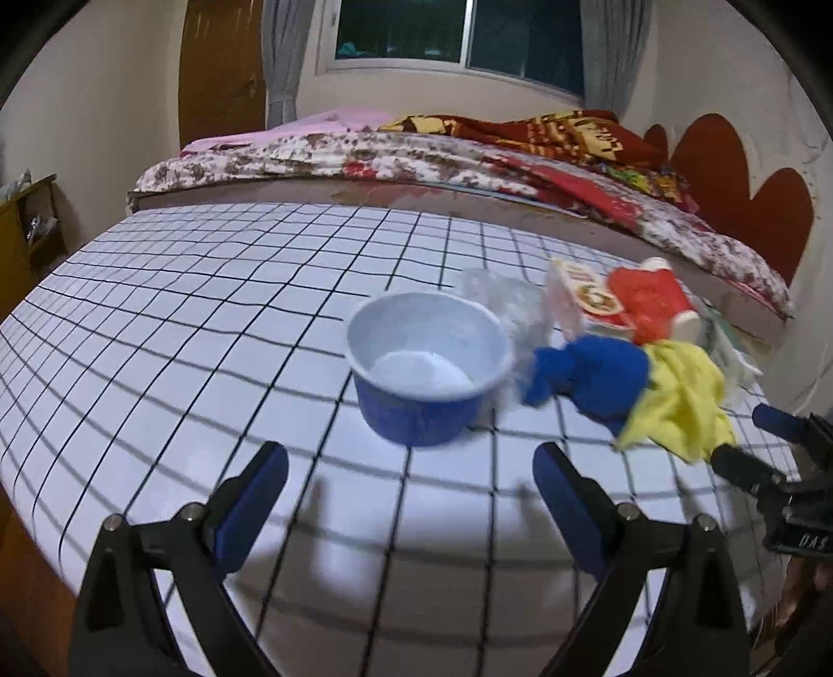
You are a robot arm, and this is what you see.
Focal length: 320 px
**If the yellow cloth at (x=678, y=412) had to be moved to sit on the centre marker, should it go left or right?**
Left.

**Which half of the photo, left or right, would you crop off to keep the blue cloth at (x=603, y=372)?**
Left.

